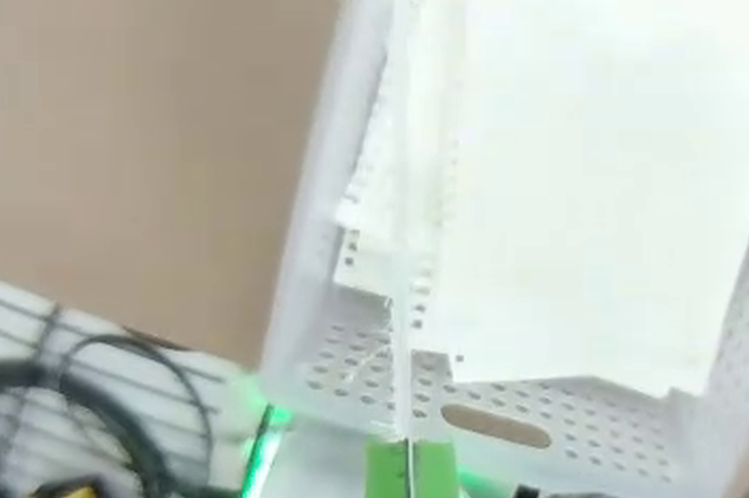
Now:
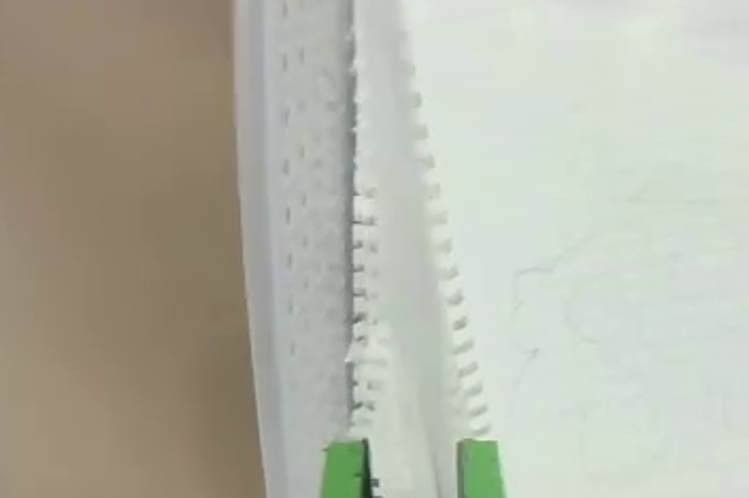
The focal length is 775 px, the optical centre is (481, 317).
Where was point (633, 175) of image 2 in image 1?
[593, 34]
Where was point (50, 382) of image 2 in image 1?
[109, 119]
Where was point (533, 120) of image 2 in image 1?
out of view
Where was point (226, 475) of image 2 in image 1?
[231, 221]
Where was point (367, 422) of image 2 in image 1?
[362, 181]
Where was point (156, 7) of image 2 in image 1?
out of view
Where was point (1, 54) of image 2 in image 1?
out of view
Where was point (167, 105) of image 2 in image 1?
out of view
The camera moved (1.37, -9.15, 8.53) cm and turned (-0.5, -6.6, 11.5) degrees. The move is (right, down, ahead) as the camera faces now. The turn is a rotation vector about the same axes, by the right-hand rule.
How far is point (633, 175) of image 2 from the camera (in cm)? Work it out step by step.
In image 1: (593, 34)
Lens distortion: too large to triangulate
Depth ≈ 21.7 cm
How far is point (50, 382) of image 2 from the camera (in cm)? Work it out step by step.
In image 1: (109, 119)
Lens distortion: too large to triangulate
Depth ≈ 27.5 cm
